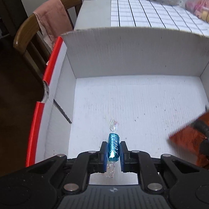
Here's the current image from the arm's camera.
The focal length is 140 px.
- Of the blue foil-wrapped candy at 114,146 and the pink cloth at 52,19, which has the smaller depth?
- the blue foil-wrapped candy
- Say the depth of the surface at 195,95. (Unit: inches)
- approximately 9.7in
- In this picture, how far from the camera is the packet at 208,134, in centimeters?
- approximately 13.7cm
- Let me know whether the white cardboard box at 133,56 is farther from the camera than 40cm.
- no
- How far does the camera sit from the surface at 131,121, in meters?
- approximately 0.235m
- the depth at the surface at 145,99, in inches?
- approximately 9.9in
